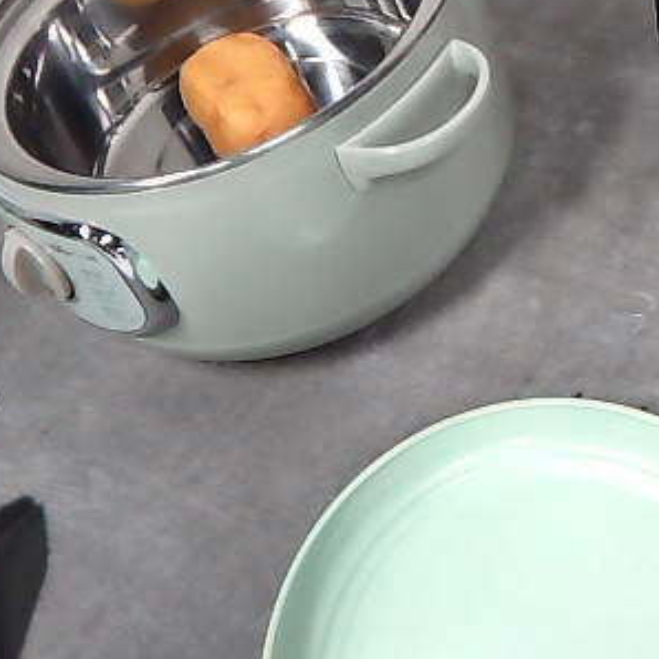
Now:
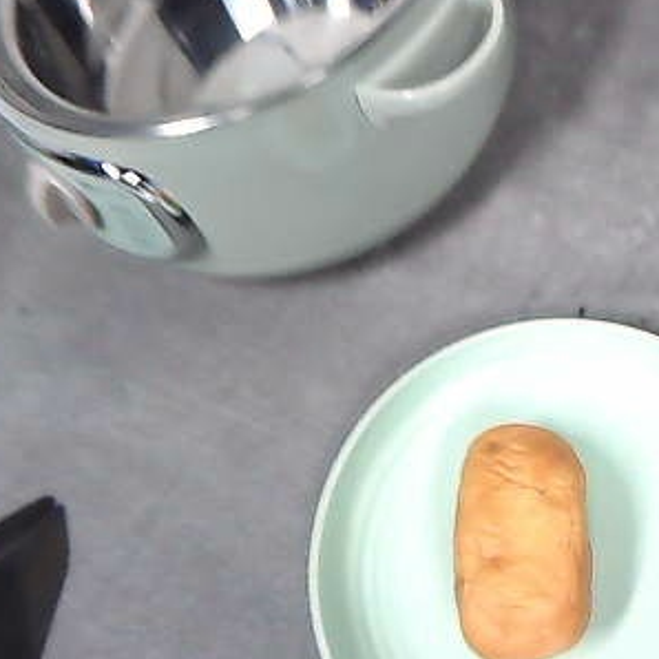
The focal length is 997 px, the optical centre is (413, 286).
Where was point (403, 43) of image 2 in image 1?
[387, 104]
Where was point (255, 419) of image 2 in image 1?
[222, 509]
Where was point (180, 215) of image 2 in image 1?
[156, 288]
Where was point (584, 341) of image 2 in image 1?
[578, 424]
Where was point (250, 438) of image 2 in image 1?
[216, 530]
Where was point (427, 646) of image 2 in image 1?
out of view
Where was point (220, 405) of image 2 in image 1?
[186, 495]
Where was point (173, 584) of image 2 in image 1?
out of view
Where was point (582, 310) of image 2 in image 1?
[579, 395]
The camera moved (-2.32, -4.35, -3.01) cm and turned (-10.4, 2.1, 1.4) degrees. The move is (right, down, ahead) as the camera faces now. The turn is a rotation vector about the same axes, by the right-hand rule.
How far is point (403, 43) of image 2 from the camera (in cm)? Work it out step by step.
Same point in image 1: (387, 104)
Lens distortion: small
Corrected for the turn = (387, 104) rotated by (10.4, -2.1, -1.4) degrees = (341, -91)
Shift in y = -91 - 43 = -134 px
Pixels from centre = -91 - 286 = -377 px
Depth = (focal length * move down - pixels from centre * move ahead) / shift = (997 * (-4.35) - (-377) * (-3.01)) / (-134) = (-4336.95 - 1134.77) / (-134) = -5471.72 / (-134) = 40.8 cm
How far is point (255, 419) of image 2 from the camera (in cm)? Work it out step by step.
Same point in image 1: (222, 509)
Lens distortion: small
Corrected for the turn = (222, 509) rotated by (10.4, -2.1, -1.4) degrees = (192, 330)
Shift in y = 330 - 419 = -89 px
Pixels from centre = 330 - 286 = 44 px
Depth = (focal length * move down - pixels from centre * move ahead) / shift = (997 * (-4.35) - 44 * (-3.01)) / (-89) = (-4336.95 - (-132.44)) / (-89) = -4204.51 / (-89) = 47.2 cm
